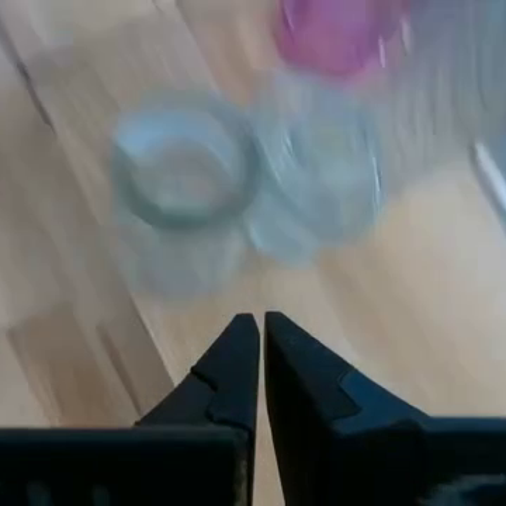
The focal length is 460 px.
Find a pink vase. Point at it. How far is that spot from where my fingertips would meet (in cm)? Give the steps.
Where the fingertips would meet: at (263, 332), depth: about 10.9 cm
Pink vase: at (331, 33), depth: about 21.4 cm
Forward = object depth - fingertip depth = 21.4 - 10.9 = 10.5 cm
Right of the fingertips: about 4.2 cm
Down from the fingertips: about -12.3 cm
Distance = sqrt(forward^2 + right^2 + down^2) = sqrt(10.5^2 + 4.2^2 + (-12.3)^2) = 16.7 cm
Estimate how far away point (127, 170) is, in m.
0.227
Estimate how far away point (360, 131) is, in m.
0.160
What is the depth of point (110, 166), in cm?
22.6
